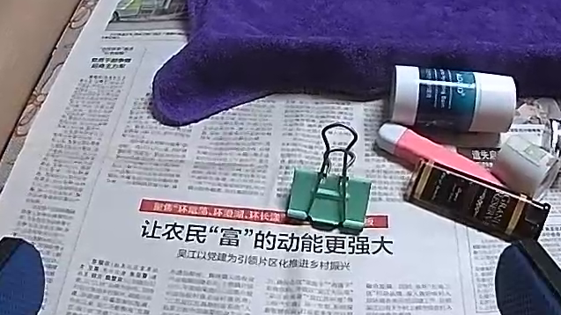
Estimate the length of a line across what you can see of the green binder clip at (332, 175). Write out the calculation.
Actual size ≈ 4.0 cm
Edges: (296, 169), (369, 182)
Apparent size = √((369 − 296)² + (182 − 169)²) = 74 px
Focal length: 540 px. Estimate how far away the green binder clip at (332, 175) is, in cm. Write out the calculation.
Depth = focal length × actual size ÷ apparent size = 540 × 4.0 ÷ 74 = 29.2 cm
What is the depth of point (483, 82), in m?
0.304
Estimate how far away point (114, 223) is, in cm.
28.2
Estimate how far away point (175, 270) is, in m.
0.262
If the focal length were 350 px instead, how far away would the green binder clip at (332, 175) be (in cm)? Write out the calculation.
Depth = focal length × actual size ÷ apparent size = 350 × 4.0 ÷ 74 = 18.9 cm
